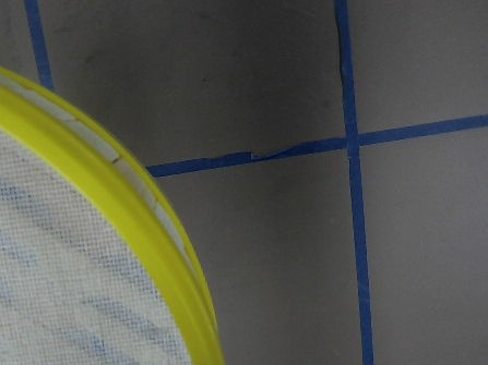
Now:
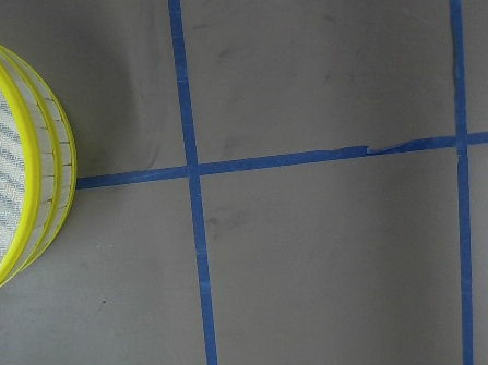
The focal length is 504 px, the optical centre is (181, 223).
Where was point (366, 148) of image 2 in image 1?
[250, 154]
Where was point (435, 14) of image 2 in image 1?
[317, 6]
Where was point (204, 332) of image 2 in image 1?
hidden
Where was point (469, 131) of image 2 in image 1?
[360, 131]
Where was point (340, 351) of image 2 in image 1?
[235, 363]
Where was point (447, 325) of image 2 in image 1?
[345, 332]
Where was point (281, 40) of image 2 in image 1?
[151, 42]
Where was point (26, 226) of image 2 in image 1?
out of view
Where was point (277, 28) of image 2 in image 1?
[146, 29]
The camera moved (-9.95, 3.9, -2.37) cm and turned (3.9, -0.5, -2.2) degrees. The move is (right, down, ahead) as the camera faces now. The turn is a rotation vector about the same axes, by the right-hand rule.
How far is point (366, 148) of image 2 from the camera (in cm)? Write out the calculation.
In image 1: (250, 154)
Lens distortion: small
Corrected for the turn = (250, 154) rotated by (-3.9, 0.5, 2.2) degrees = (256, 191)
Parallax in x = 256 - 366 = -110 px
Pixels from centre = 256 - 181 = 75 px
Depth = (focal length * move right - pixels from centre * move ahead) / parallax = (504 * (-9.95) - 75 * (-2.37)) / (-110) = (-5014.8 - (-177.75)) / (-110) = -4837.05 / (-110) = 44.0 cm
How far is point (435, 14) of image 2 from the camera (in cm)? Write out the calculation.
In image 1: (317, 6)
Lens distortion: small
Corrected for the turn = (317, 6) rotated by (-3.9, 0.5, 2.2) degrees = (326, 50)
Parallax in x = 326 - 435 = -109 px
Pixels from centre = 326 - 181 = 145 px
Depth = (focal length * move right - pixels from centre * move ahead) / parallax = (504 * (-9.95) - 145 * (-2.37)) / (-109) = (-5014.8 - (-343.65)) / (-109) = -4671.15 / (-109) = 42.9 cm
